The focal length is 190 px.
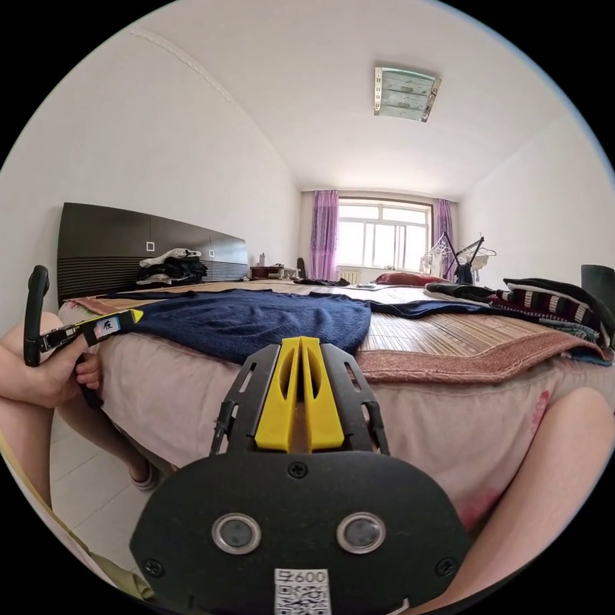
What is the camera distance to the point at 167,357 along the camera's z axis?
0.704ft

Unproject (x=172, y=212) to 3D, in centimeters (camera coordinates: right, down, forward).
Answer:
(-135.0, -98.2, 150.6)

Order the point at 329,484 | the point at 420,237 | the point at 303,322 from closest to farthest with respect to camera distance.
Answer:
the point at 329,484, the point at 303,322, the point at 420,237

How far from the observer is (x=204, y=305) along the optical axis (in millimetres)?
470

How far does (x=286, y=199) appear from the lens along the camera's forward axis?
13.912 feet

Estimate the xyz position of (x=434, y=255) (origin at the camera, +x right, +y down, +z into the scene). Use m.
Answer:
(2.893, -1.203, 3.705)

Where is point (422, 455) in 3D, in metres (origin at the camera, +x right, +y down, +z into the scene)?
(0.094, 0.116, 0.106)

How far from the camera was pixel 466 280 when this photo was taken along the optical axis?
245.2 cm

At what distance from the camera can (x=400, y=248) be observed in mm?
4788

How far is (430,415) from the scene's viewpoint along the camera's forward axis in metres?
0.128

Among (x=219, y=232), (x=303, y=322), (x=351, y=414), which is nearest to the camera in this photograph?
(x=351, y=414)

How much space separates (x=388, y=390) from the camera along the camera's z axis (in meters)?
0.156

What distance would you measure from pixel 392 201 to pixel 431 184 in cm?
123.3

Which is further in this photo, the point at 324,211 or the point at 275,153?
the point at 324,211

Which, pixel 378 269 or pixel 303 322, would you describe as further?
pixel 378 269

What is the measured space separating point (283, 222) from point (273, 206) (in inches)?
24.11

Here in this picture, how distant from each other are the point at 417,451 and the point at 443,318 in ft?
1.217

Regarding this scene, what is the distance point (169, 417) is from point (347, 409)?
228 mm

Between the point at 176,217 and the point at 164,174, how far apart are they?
19.33 inches

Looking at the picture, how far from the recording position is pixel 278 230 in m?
4.053

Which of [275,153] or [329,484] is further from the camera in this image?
[275,153]

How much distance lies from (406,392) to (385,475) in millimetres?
135

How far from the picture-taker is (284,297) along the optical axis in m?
0.739
